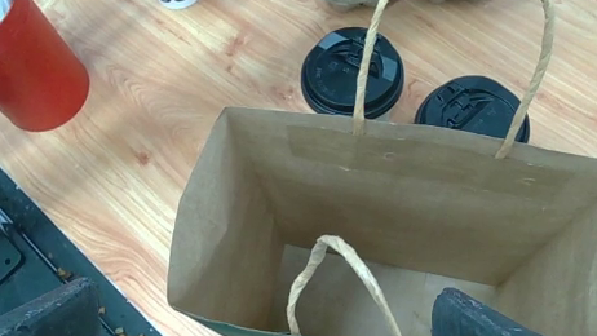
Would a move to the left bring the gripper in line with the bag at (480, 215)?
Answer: no
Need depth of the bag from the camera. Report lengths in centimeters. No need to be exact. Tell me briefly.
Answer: Approximately 36 cm.
